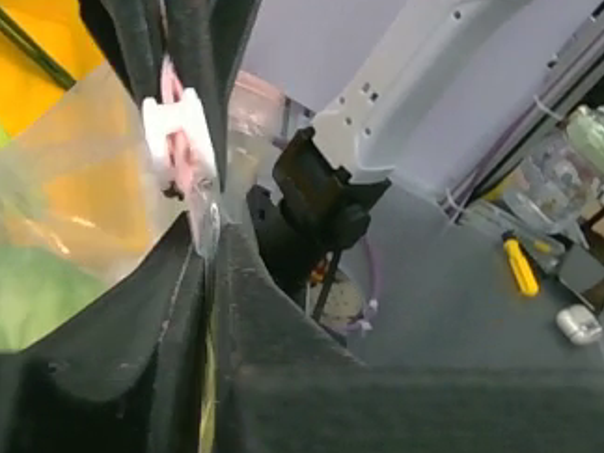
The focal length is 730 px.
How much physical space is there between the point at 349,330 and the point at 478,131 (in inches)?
14.51

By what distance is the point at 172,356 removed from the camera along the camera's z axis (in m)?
0.082

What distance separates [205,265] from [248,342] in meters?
0.034

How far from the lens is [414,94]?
0.522m

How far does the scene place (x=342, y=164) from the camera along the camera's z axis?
1.874ft

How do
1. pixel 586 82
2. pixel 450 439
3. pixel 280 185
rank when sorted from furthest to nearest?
1. pixel 586 82
2. pixel 280 185
3. pixel 450 439

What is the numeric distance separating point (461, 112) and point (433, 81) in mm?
399

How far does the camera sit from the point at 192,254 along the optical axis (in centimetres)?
12.0

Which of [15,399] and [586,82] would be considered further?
[586,82]

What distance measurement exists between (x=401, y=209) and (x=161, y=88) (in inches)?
30.13

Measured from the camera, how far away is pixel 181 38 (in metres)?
0.149

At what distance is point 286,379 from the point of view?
0.035m

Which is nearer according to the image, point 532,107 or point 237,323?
point 237,323

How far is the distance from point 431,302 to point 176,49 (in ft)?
2.222

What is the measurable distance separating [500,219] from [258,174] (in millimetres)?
416

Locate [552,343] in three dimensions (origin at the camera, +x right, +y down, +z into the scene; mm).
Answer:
(286, 133, 883)

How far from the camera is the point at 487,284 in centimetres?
89.7

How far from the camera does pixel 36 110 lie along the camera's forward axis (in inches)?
24.99

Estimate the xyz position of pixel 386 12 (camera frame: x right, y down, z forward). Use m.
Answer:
(0.099, -0.251, 0.844)

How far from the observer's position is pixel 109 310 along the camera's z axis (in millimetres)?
94

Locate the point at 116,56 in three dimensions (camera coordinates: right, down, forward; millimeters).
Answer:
(-47, -43, 180)

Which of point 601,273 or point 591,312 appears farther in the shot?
point 601,273

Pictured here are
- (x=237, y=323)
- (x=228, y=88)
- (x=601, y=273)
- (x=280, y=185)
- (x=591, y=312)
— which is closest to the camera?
(x=237, y=323)
